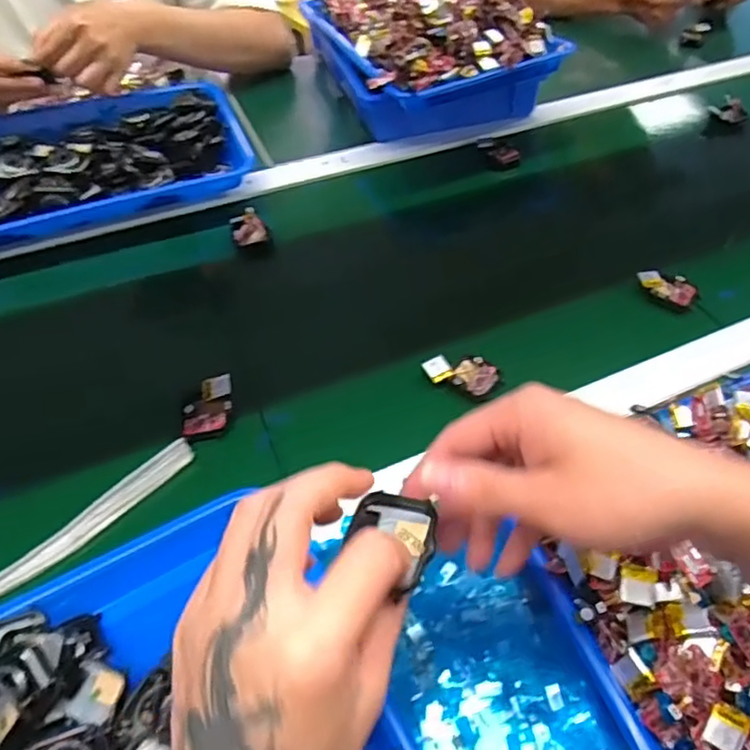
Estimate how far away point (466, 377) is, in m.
0.518
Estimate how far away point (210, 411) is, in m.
0.482
